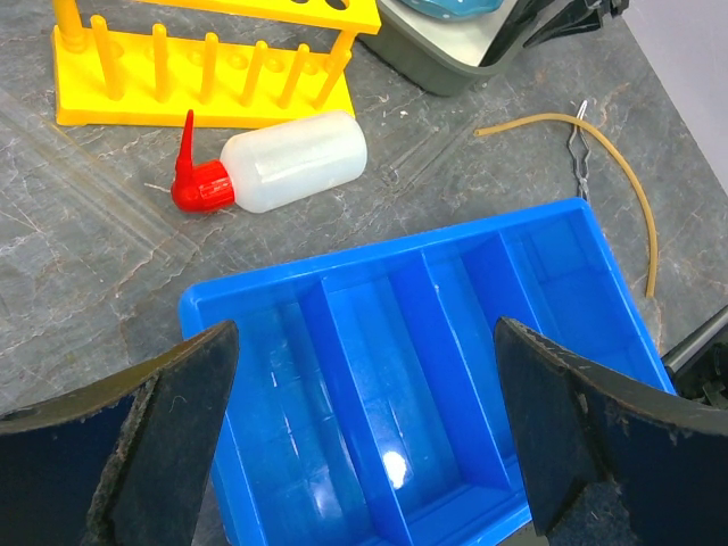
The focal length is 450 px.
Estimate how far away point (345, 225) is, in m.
0.388
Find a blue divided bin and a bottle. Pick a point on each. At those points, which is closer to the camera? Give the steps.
Blue divided bin: pixel (365, 435), depth ≈ 28.7 cm
Bottle: pixel (269, 167), depth ≈ 31.8 cm
Comparison: 28.7 < 31.8
Answer: blue divided bin
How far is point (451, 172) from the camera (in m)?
0.456
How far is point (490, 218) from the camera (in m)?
0.340
